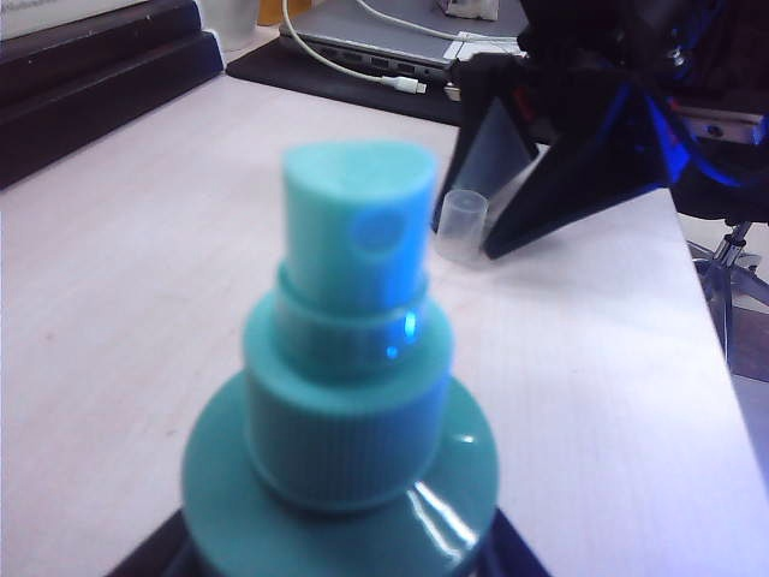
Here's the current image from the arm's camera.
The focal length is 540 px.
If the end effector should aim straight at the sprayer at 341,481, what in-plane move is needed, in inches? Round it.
right by 0 in, up by 1 in
